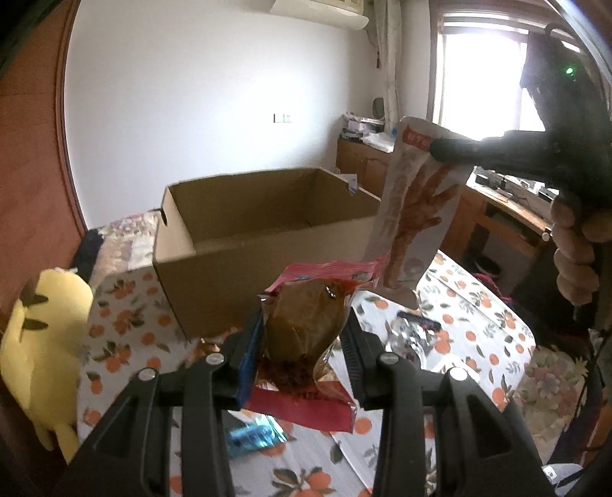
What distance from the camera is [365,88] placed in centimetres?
191.3

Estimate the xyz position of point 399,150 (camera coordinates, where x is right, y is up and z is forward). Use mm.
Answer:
(82, 89, 178)

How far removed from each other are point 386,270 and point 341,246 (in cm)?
8.3

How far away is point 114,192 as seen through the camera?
1.452 m

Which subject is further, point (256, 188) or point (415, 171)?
point (256, 188)

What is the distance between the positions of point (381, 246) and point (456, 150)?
4.31 inches

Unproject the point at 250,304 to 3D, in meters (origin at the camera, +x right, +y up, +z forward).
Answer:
(-0.063, -0.058, 0.264)

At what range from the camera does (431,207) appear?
0.169 m

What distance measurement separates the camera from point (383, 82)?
1667mm

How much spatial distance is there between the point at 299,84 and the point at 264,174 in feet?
6.019

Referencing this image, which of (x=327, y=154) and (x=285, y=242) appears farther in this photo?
(x=327, y=154)

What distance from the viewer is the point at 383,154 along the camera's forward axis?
168.2cm

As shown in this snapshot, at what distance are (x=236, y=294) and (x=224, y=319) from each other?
41 millimetres

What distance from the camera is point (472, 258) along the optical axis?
1.366 metres

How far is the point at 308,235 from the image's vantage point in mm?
243

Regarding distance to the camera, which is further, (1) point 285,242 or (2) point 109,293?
(2) point 109,293

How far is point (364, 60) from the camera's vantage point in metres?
1.718

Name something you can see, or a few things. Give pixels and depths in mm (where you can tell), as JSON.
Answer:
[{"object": "pale chicken-foot packet", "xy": [417, 202], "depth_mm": 175}, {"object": "yellow plush toy", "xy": [42, 344]}, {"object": "open cardboard box", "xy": [245, 244], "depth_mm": 214}, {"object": "orange-print sheet", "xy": [471, 336], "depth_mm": 271}]
